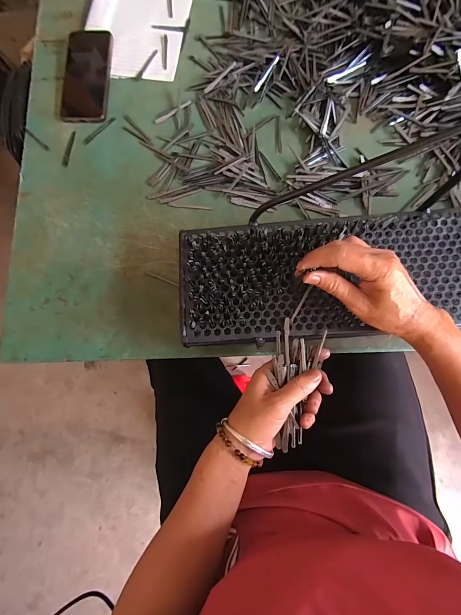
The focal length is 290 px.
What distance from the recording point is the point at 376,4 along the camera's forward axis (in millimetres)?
445

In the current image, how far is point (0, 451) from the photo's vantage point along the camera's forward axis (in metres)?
1.014

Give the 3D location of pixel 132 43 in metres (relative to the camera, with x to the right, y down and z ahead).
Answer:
(-0.172, -0.463, 0.514)

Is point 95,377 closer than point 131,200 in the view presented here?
No

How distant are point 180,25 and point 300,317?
56.8cm

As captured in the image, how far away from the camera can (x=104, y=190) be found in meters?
0.465

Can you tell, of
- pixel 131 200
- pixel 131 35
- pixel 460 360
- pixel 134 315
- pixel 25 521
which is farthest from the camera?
pixel 25 521

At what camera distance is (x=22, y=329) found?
1.396ft

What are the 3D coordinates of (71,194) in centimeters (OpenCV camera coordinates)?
(-25.4, -18.0, 46.7)

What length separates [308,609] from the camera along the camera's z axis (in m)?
0.195

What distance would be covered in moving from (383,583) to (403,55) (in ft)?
2.113

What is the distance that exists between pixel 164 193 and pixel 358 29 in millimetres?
388

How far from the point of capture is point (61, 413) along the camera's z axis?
1.005 m

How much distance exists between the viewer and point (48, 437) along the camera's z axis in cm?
100.6

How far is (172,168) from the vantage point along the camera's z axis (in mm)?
460

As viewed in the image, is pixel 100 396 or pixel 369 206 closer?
pixel 369 206

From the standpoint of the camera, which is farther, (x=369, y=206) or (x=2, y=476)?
(x=2, y=476)

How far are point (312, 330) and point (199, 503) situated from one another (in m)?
0.211

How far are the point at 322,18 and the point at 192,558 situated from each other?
0.759 metres

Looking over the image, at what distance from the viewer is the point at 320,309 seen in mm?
338

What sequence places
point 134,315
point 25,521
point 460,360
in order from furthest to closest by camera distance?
1. point 25,521
2. point 134,315
3. point 460,360

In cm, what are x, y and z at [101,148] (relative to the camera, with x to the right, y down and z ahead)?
(-21.1, -26.1, 48.1)

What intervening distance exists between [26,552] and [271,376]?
3.995ft
